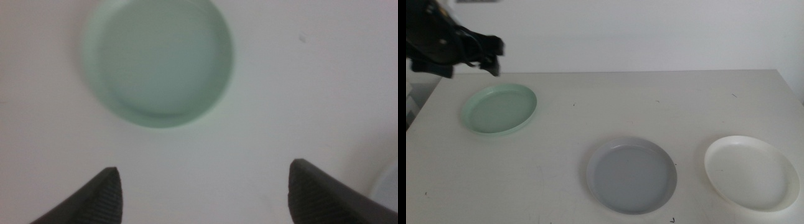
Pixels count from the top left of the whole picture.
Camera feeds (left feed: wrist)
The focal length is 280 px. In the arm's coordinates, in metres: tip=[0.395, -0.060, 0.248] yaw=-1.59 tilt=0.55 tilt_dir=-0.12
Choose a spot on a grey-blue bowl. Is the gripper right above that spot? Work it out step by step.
Grey-blue bowl: pixel (388, 183)
Where the gripper would land: (193, 172)
Offset right in the picture ~ 0.229 m
Offset up in the picture ~ -0.019 m
Picture right, in the arm's axes = (cos(yaw), sin(yaw)) = (cos(-1.59), sin(-1.59)) = (-0.019, -1.000)
Picture up, in the arm's axes = (-sin(yaw), cos(yaw)) = (1.000, -0.019)
Move = offset right * picture right + offset up * picture up = 0.229 * (-0.019, -1.000) + (-0.019) * (1.000, -0.019) = (-0.023, -0.229) m
Goal = tip + move = (0.395, -0.060) + (-0.023, -0.229) = (0.372, -0.289) m
Length of the move = sqrt((-0.023)**2 + (-0.229)**2) = 0.230 m
Lined up (within 0.02 m)? 0.230 >= 0.02, so no
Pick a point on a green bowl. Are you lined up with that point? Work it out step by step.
Green bowl: pixel (158, 62)
Where the gripper would land: (193, 172)
Offset right in the picture ~ -0.042 m
Offset up in the picture ~ 0.140 m
Picture right, in the arm's axes = (cos(yaw), sin(yaw)) = (cos(-1.59), sin(-1.59)) = (-0.019, -1.000)
Picture up, in the arm's axes = (-sin(yaw), cos(yaw)) = (1.000, -0.019)
Move = offset right * picture right + offset up * picture up = -0.042 * (-0.019, -1.000) + 0.140 * (1.000, -0.019) = (0.141, 0.039) m
Goal = tip + move = (0.395, -0.060) + (0.141, 0.039) = (0.536, -0.021) m
Length of the move = sqrt(0.141**2 + 0.039**2) = 0.146 m
Lined up (within 0.02 m)? 0.146 >= 0.02, so no
